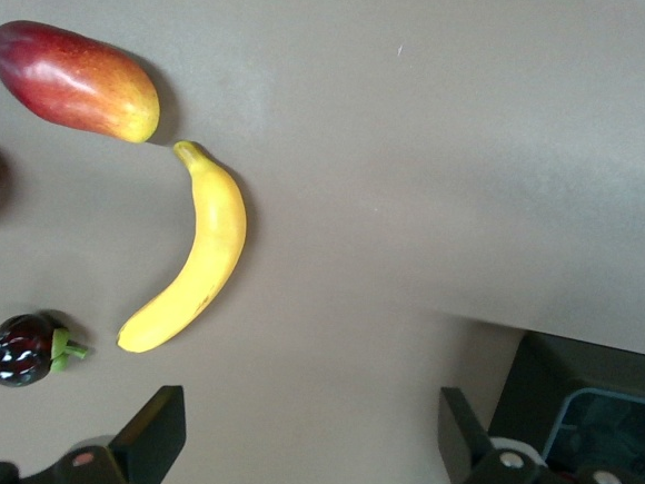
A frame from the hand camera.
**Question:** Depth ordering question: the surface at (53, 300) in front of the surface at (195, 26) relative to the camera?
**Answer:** No

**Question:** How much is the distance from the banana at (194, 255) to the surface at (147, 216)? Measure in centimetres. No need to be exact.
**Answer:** 7

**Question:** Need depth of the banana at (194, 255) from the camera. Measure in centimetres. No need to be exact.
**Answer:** 34

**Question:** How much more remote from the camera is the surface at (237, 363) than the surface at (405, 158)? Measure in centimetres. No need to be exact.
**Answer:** 6

